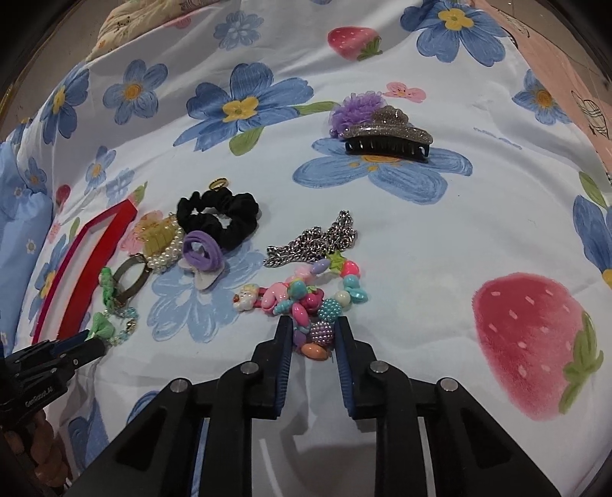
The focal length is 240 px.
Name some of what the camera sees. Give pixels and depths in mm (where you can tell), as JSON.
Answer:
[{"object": "silver chain", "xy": [317, 239]}, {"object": "purple hair tie", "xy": [202, 252]}, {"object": "colourful bead bracelet", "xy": [324, 310]}, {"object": "purple pompom", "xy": [356, 108], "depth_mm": 240}, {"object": "black scrunchie", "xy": [226, 213], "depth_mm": 191}, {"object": "pearl bracelet", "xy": [168, 249]}]

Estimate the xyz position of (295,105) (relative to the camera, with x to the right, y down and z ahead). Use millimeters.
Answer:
(-29, -283, 356)

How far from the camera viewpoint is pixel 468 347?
0.099 meters

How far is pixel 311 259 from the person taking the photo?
0.533ft

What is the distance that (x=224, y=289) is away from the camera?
0.163 meters

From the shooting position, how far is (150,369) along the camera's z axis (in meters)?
0.125

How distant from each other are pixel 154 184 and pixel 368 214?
34.6 cm

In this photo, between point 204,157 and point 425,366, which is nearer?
point 425,366

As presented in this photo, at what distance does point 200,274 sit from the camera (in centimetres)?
17.1

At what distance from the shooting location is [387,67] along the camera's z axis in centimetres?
33.6

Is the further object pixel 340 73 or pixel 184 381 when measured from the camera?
pixel 340 73

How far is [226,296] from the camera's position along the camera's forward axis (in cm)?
15.9

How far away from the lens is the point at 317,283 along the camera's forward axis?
149 mm

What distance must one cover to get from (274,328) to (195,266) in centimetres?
8.7

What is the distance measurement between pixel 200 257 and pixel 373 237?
0.133 meters

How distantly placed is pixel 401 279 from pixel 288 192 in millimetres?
129

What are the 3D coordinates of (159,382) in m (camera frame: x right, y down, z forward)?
(-0.100, 0.079, 0.116)

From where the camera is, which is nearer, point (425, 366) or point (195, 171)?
point (425, 366)
